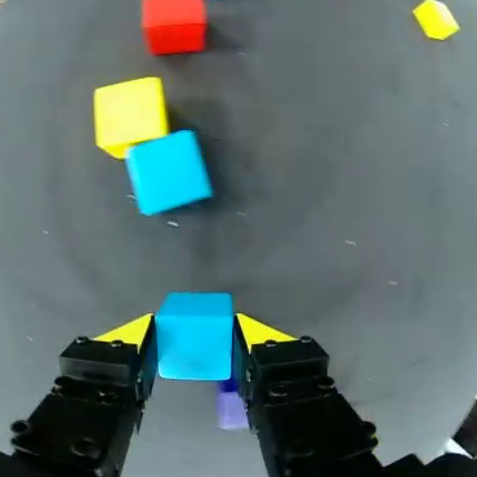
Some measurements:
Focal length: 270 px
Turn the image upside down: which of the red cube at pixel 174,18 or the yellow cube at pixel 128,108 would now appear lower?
the red cube

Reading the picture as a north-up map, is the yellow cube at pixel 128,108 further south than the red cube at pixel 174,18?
yes

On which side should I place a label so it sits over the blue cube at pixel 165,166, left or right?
left

